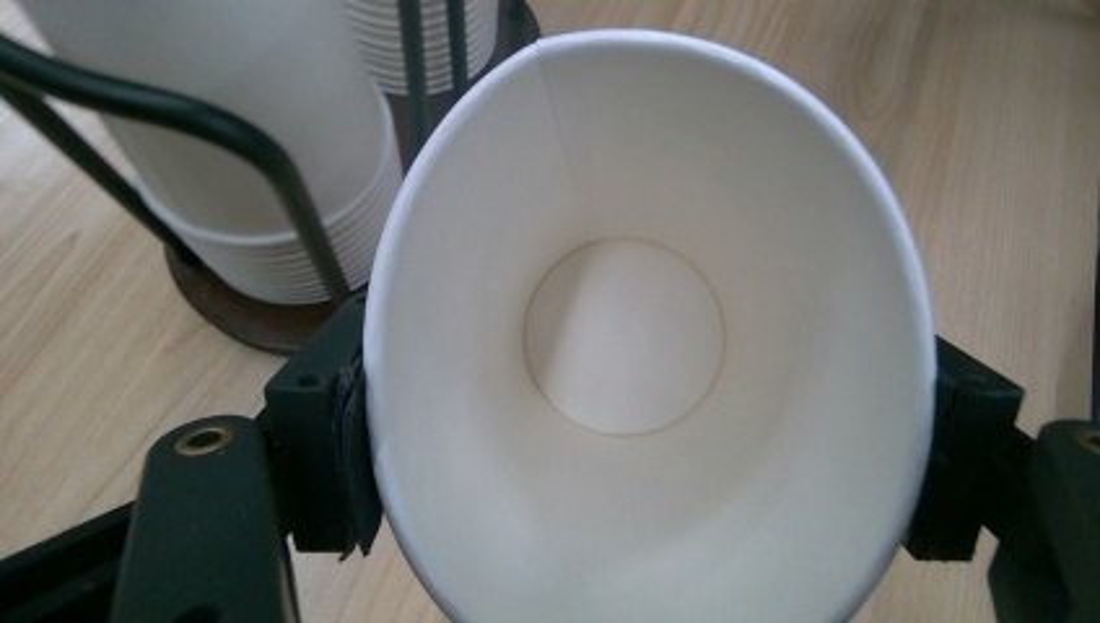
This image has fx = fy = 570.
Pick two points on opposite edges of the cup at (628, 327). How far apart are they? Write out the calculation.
Physical size ≈ 7.1 cm
Opposite edges: (367, 327), (930, 327)
Apparent size = 930 − 367 = 563 px
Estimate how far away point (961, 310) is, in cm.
25.3
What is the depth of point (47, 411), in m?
0.191
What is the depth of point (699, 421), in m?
0.118
